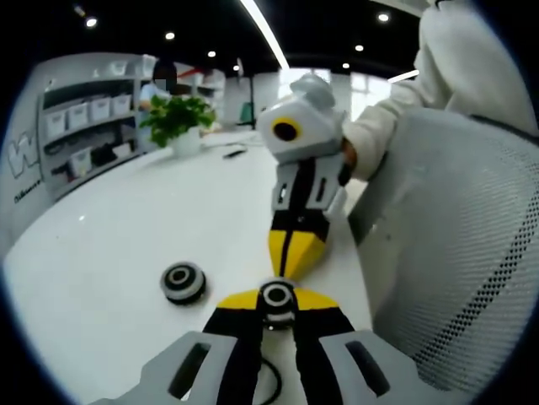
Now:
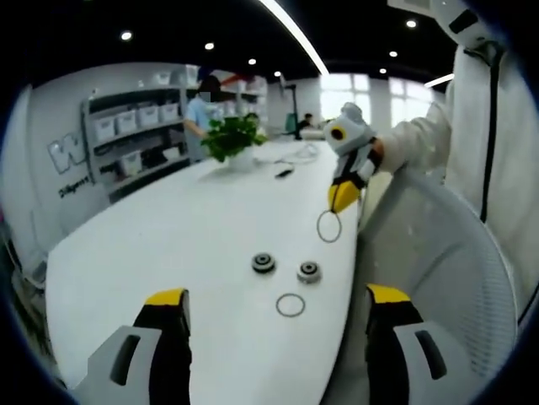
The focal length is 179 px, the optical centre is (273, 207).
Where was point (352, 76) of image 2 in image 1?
[313, 70]
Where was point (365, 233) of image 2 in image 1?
[362, 216]
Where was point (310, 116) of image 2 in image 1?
hidden
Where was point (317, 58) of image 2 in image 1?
[278, 51]
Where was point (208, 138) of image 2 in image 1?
[149, 118]
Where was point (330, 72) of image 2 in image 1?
[291, 66]
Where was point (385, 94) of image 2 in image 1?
[346, 89]
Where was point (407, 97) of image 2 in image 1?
[368, 92]
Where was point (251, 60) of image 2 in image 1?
[211, 52]
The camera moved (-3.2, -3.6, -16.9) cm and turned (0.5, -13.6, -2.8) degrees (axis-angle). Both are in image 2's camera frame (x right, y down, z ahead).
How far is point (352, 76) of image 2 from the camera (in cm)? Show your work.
Same point in image 1: (313, 70)
Lens distortion: too large to triangulate
Depth: about 370.6 cm
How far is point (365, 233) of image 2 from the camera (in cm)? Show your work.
Same point in image 1: (362, 216)
Lens distortion: too large to triangulate
Depth: about 37.1 cm
